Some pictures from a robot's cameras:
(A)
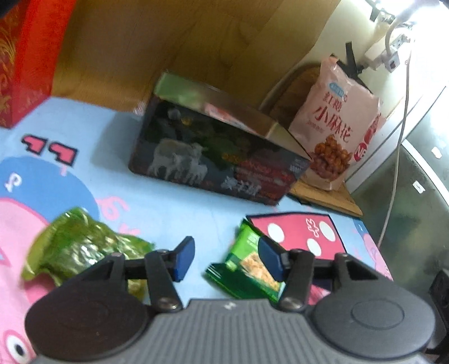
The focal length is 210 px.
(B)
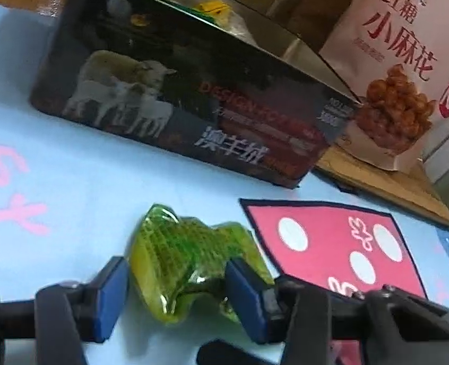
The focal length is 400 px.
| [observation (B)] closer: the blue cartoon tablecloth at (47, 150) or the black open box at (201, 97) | the blue cartoon tablecloth |
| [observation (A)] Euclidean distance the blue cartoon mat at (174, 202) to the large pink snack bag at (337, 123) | 30.4 cm |
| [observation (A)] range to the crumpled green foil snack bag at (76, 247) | 10.3 cm |
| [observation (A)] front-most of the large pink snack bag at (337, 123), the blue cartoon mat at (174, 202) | the blue cartoon mat |
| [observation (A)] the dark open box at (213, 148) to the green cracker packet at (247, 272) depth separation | 3.8 cm |
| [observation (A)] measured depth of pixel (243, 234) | 18.6 cm |
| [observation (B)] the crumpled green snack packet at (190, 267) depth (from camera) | 15.3 cm |
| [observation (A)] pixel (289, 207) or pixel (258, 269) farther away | pixel (289, 207) |
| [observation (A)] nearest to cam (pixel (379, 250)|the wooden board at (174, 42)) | the wooden board at (174, 42) |
